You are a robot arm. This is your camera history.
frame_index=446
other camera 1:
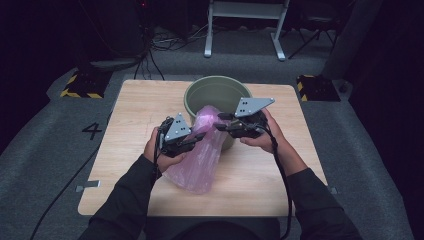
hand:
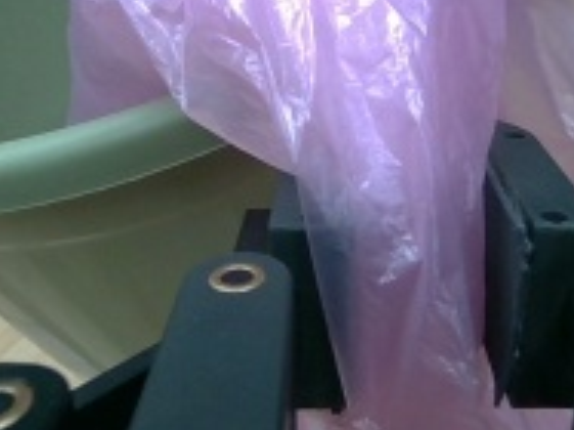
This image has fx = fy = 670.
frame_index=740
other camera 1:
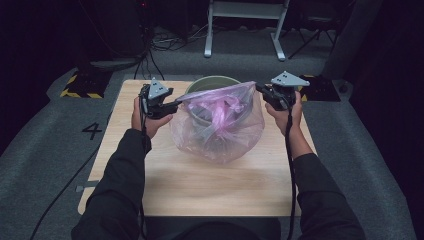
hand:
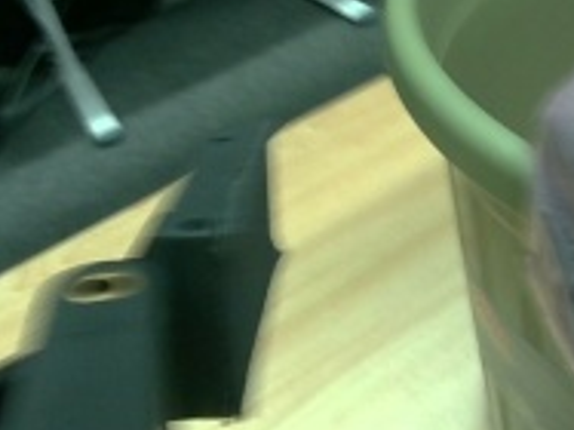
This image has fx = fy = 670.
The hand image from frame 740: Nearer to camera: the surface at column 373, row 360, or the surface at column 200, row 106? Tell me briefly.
That's the surface at column 373, row 360.
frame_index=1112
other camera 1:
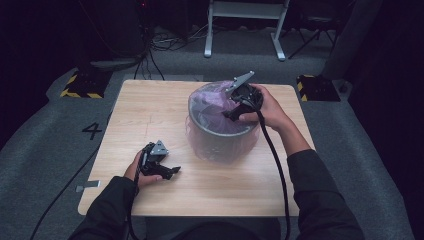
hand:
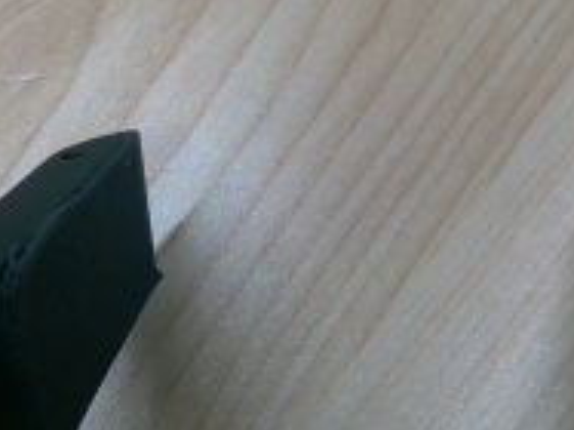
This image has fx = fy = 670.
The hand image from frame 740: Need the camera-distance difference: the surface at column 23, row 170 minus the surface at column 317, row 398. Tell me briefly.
It's 1.336 meters farther away.
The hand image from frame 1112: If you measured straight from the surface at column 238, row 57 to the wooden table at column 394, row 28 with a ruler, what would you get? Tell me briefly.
It comes to 0.029 meters.
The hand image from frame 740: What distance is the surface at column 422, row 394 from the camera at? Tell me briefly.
Looks like 0.303 meters.
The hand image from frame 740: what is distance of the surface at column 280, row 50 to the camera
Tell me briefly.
Its depth is about 1.840 meters.
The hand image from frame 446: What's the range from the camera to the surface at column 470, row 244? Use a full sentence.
The camera is 0.088 meters from the surface at column 470, row 244.
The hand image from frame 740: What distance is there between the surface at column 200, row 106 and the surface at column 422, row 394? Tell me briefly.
Close to 1.478 meters.
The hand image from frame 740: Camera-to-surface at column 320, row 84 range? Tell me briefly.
Roughly 1.689 meters from the viewpoint.
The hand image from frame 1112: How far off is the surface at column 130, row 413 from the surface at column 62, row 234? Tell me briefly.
Close to 0.037 meters.
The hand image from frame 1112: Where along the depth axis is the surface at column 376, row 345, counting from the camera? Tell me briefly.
0.098 meters or so.
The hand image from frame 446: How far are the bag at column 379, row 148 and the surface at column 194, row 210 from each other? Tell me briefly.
Best guess: 0.056 meters.
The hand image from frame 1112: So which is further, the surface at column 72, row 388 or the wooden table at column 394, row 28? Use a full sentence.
The farther one is the wooden table at column 394, row 28.
